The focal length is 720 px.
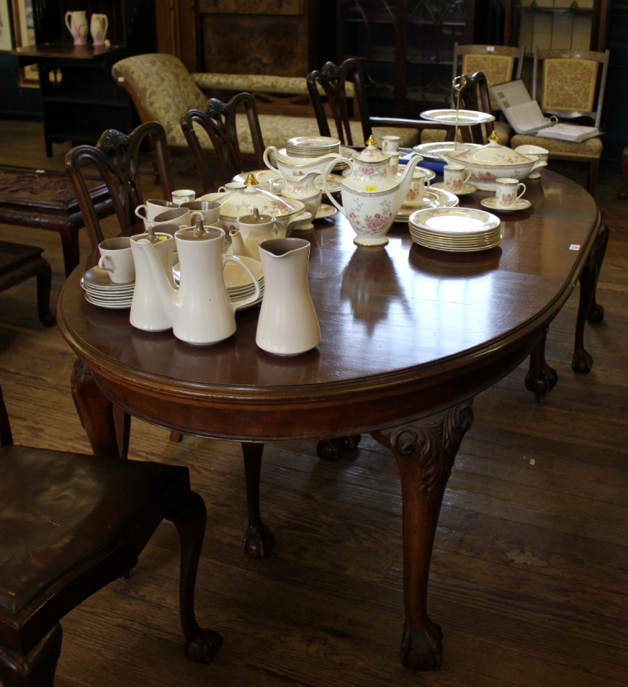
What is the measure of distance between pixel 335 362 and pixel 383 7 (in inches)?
179

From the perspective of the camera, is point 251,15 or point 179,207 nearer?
point 179,207

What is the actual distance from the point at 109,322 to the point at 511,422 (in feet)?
4.63

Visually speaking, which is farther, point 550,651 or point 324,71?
point 324,71

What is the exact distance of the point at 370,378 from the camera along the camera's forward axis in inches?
42.9

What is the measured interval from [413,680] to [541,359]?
125cm

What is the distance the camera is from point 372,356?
1.15 metres

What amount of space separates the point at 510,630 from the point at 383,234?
0.90 m

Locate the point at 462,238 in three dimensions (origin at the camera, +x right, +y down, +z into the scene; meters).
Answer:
(0.32, -0.23, 1.58)

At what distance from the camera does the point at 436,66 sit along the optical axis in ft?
16.5

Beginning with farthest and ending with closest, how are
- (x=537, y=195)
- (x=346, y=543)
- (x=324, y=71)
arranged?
(x=324, y=71), (x=537, y=195), (x=346, y=543)

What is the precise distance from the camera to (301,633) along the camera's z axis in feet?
4.98

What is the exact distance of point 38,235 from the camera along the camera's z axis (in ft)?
13.2

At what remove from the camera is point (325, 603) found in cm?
159

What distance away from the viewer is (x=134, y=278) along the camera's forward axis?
1338mm

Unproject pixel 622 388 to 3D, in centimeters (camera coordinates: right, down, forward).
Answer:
(104, 15, 244)

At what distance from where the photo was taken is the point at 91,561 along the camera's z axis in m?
1.11

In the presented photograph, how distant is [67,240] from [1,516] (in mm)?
1968

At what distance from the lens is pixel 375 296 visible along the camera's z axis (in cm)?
139

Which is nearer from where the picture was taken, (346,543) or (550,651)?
(550,651)

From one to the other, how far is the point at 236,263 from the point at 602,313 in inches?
80.6

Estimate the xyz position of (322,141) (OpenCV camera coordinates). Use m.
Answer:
(0.03, -0.62, 2.23)

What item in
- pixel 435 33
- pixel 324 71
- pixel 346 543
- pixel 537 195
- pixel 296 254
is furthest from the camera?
pixel 435 33
